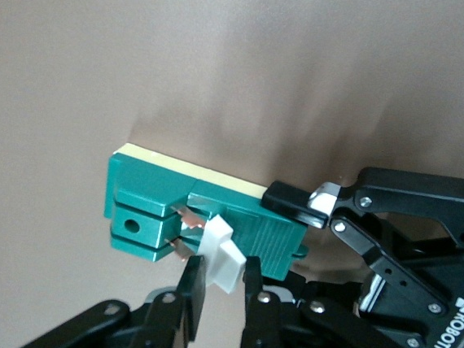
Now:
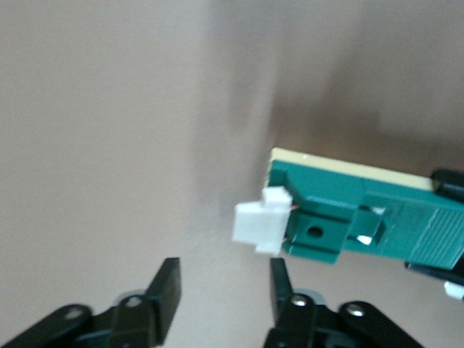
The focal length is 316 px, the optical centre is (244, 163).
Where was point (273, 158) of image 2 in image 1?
[117, 151]
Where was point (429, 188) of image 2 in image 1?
[259, 197]
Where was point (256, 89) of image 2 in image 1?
[108, 82]
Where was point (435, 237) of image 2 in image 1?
[261, 246]
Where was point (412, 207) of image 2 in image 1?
[233, 213]
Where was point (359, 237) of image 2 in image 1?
[189, 238]
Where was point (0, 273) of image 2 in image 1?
out of view
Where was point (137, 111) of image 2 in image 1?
[0, 92]
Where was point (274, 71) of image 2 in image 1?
[124, 67]
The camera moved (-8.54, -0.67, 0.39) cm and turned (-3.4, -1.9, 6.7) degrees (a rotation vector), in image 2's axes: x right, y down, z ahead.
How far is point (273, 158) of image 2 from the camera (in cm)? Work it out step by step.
Match in image 1: (117, 151)
Lens distortion: small
Corrected for the turn = (117, 151) rotated by (3.4, 1.9, -6.7) degrees = (127, 147)
Parallax in x = 127 - 273 = -146 px
Pixels from centre = 127 - 244 = -117 px
Depth = (focal length × move right - pixels from centre × move ahead) / parallax = (316 × (-8.54) - (-117) × 0.39) / (-146) = (-2698.64 - (-45.63)) / (-146) = -2653.01 / (-146) = 18.2 cm
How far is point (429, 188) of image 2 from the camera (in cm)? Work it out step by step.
Match in image 1: (259, 197)
Lens distortion: small
Corrected for the turn = (259, 197) rotated by (3.4, 1.9, -6.7) degrees = (272, 176)
Parallax in x = 272 - 429 = -157 px
Pixels from centre = 272 - 244 = 28 px
Depth = (focal length × move right - pixels from centre × move ahead) / parallax = (316 × (-8.54) - 28 × 0.39) / (-157) = (-2698.64 - 10.92) / (-157) = -2709.56 / (-157) = 17.3 cm
